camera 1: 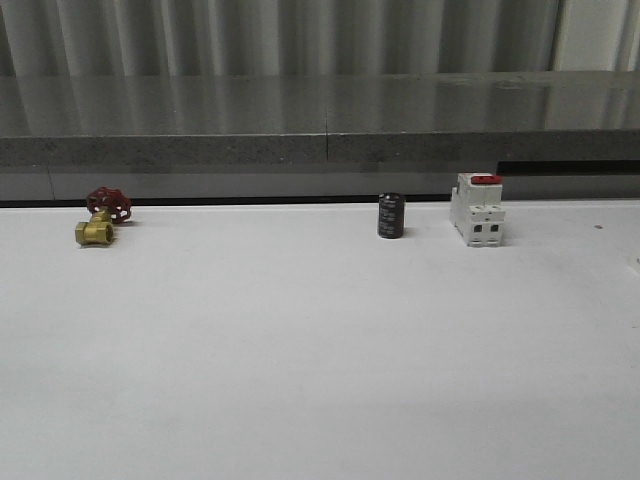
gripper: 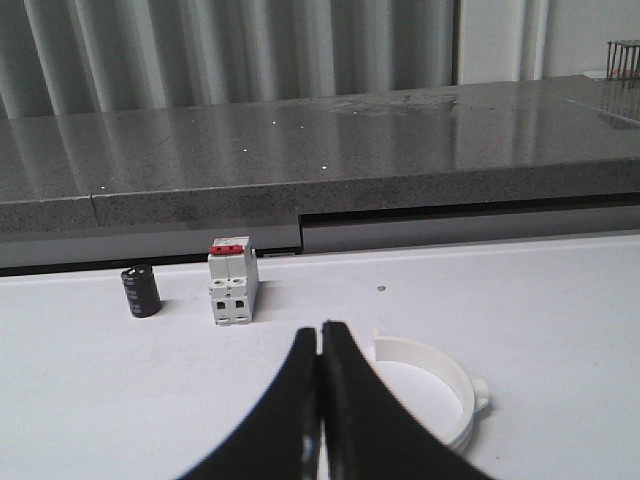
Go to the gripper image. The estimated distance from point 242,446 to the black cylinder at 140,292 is 450 millimetres.
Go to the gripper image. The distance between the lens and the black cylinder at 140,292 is 487 millimetres.
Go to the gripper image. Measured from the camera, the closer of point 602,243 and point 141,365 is point 141,365.
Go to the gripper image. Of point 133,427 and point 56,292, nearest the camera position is point 133,427.
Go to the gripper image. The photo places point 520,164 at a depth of 547 millimetres.
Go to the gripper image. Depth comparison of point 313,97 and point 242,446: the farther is point 313,97.
